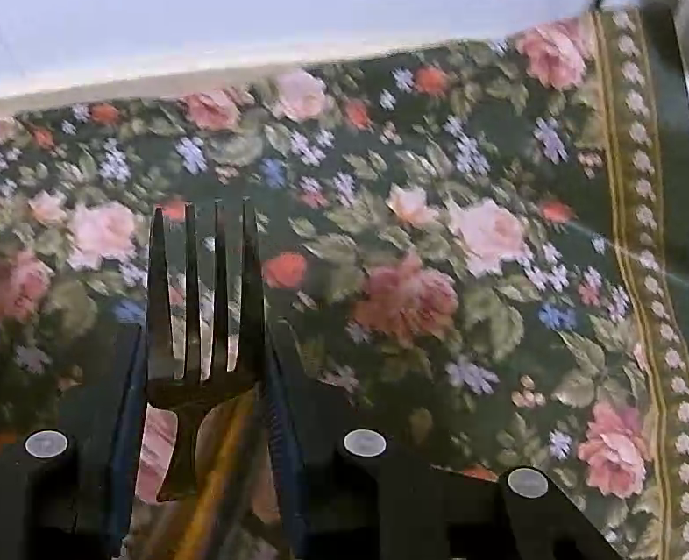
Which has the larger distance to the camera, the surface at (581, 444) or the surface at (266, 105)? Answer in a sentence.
The surface at (266, 105), it's more distant.

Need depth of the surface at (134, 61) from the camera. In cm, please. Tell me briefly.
Roughly 37.4 centimeters from the viewpoint.

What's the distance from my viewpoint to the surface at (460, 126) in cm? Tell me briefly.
Roughly 36.3 centimeters from the viewpoint.

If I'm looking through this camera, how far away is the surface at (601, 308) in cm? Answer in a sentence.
The camera is 32.2 centimeters from the surface at (601, 308).

